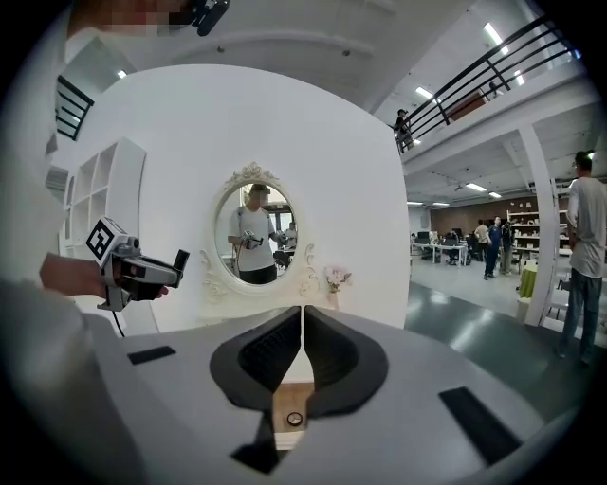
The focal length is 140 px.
I'd like the distance from the camera to the surface at x=181, y=164. Spell it out.
sixty-one centimetres
quick q: the surface at x=201, y=249 farther from cam than the surface at x=423, y=277? Return a boolean.
false
Find the depth of the surface at x=344, y=197. Spell it out.
seventy-nine centimetres
Determine the distance from the surface at x=432, y=236 to the surface at x=344, y=197. Spell it out.
five hundred eighty centimetres
